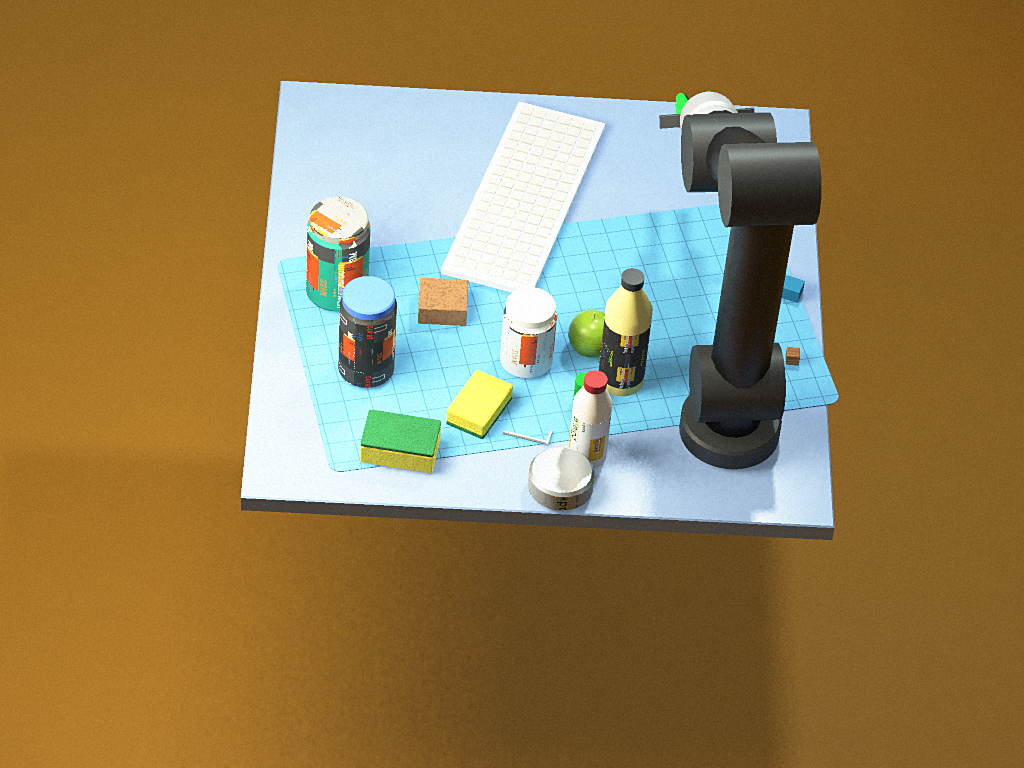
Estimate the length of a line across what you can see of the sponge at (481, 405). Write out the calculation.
Real size ≈ 6.2 cm
Edges: (461, 391), (498, 417)
Size in the image = √((498 − 461)² + (417 − 391)²) = 45 px
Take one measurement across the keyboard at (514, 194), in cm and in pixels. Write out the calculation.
Real size ≈ 12.9 cm
Edges: (482, 181), (565, 216)
Size in the image = √((565 − 482)² + (216 − 181)²) = 90 px
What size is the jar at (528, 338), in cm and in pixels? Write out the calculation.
Real size ≈ 12.4 cm
Edges: (525, 377), (532, 287)
Size in the image = √((532 − 525)² + (377 − 287)²) = 90 px
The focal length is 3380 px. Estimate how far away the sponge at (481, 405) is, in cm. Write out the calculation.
Depth = focal length × real size ÷ size in the image = 3380 × 6.2 ÷ 45 = 465.7 cm
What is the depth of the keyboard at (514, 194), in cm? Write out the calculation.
Depth = focal length × real size ÷ size in the image = 3380 × 12.9 ÷ 90 = 484.5 cm
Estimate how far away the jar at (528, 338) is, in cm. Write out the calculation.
Depth = focal length × real size ÷ size in the image = 3380 × 12.4 ÷ 90 = 465.7 cm
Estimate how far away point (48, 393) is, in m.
5.439
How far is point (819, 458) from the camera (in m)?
4.439
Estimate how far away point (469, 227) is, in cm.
466.7
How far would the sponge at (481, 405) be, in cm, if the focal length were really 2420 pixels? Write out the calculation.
Depth = focal length × real size ÷ size in the image = 2420 × 6.2 ÷ 45 = 333.4 cm
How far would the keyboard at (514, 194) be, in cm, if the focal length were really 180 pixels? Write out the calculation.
Depth = focal length × real size ÷ size in the image = 180 × 12.9 ÷ 90 = 25.8 cm
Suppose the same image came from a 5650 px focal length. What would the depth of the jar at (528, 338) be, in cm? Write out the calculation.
Depth = focal length × real size ÷ size in the image = 5650 × 12.4 ÷ 90 = 778.4 cm
